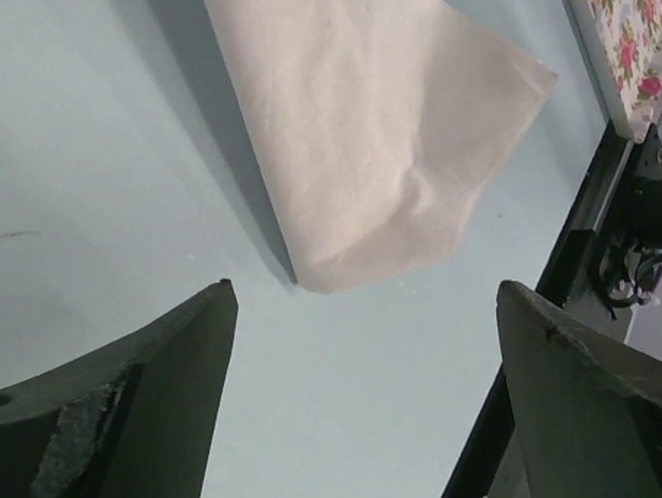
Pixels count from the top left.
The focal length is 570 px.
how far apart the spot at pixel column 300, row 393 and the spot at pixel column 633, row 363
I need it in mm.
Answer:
About 171 millimetres
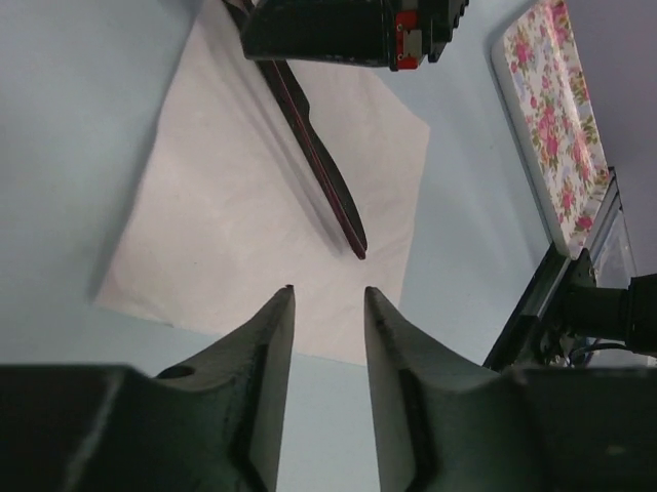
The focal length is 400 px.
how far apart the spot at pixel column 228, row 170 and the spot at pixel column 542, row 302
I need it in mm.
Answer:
About 411 millimetres
